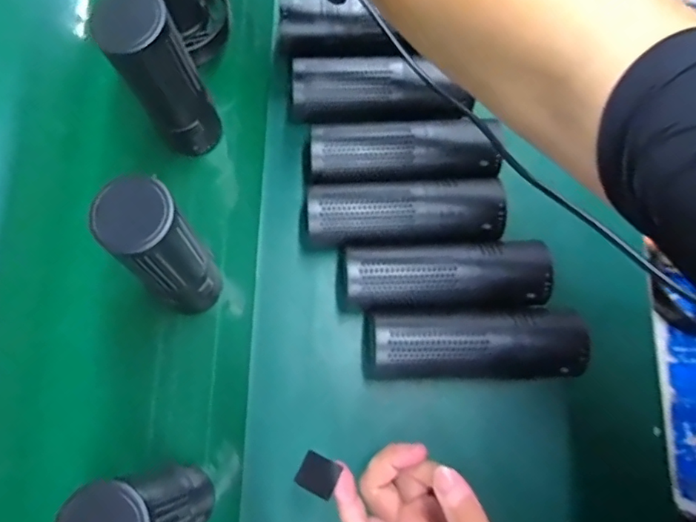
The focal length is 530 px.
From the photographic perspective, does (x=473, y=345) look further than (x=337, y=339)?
No

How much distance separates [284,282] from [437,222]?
0.466 feet

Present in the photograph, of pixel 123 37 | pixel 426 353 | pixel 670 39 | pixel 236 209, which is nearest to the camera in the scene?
pixel 670 39

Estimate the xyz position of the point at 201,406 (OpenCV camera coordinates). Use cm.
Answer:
(-12.9, 12.8, 45.8)

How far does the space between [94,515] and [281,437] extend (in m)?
0.179

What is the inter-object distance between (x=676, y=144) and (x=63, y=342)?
448 mm

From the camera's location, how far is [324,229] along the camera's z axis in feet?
1.427

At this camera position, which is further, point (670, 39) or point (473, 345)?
point (473, 345)

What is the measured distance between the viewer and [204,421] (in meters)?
0.455

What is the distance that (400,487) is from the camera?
39.5cm

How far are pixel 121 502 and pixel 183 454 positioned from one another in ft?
0.538

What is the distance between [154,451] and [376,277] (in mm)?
236

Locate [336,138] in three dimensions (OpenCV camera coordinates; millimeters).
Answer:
(-10, -104, 453)

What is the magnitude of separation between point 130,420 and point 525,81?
38.6cm

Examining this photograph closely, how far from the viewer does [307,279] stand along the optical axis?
1.556ft

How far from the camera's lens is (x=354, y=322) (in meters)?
0.463

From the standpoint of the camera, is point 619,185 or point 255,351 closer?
point 619,185

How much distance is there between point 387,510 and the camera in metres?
0.376

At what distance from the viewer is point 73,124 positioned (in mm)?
506

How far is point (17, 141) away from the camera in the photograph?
0.498 meters

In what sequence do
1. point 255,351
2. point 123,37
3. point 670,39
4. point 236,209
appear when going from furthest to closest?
point 236,209 > point 255,351 > point 123,37 > point 670,39

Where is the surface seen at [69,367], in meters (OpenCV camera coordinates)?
(-0.238, 0.091, 0.438)

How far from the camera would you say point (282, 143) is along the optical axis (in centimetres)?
50.6
